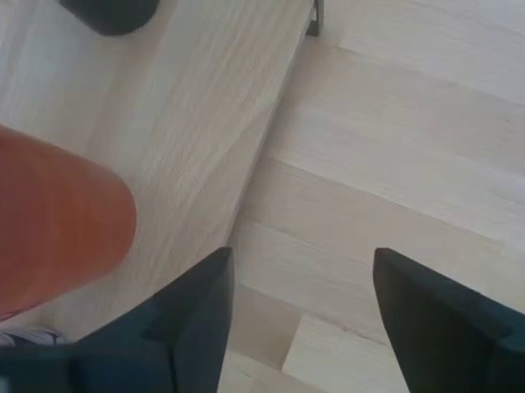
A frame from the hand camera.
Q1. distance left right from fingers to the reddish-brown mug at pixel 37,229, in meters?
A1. Should be 0.108 m to the left.

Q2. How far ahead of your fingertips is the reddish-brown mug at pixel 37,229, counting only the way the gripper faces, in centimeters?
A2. Roughly 4.1 cm ahead of the tips.

